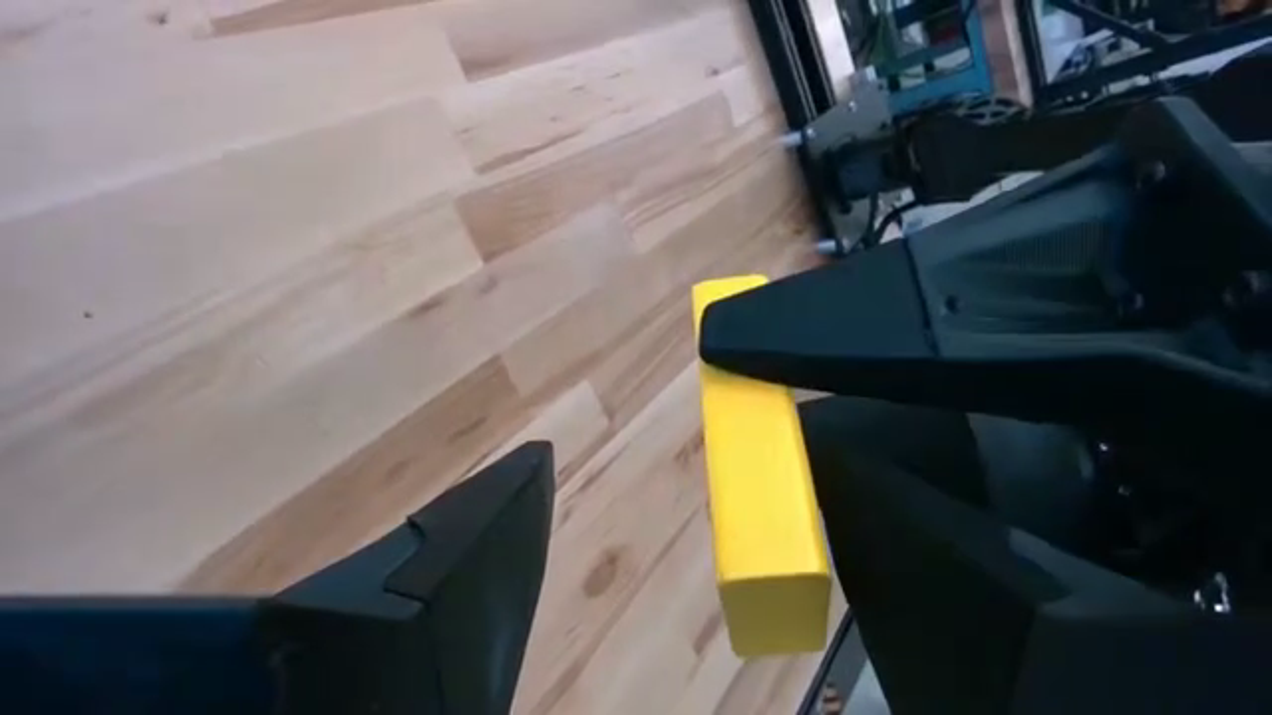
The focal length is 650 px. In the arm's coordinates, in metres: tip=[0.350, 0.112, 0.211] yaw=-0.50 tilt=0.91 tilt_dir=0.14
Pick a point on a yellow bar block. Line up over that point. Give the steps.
Yellow bar block: at (766, 519)
Where the gripper would land: (699, 475)
Offset right in the picture ≈ -0.008 m (measured parallel to the ground, though from here the point appears right of the landing spot)
Offset up in the picture ≈ -0.006 m
Picture right, in the arm's axes = (cos(yaw), sin(yaw)) = (cos(-0.50), sin(-0.50)) = (0.878, -0.479)
Picture up, in the arm's axes = (-sin(yaw), cos(yaw)) = (0.479, 0.878)
Move = offset right × picture right + offset up × picture up = -0.008 × (0.878, -0.479) + (-0.006) × (0.479, 0.878) = (-0.010, -0.001) m
New position = tip + move = (0.350, 0.112) + (-0.010, -0.001) = (0.340, 0.111) m
Distance to move = √((-0.010)² + (-0.001)²) = 0.010 m
Already lined up (within 0.02 m)? 0.010 < 0.02, so yes
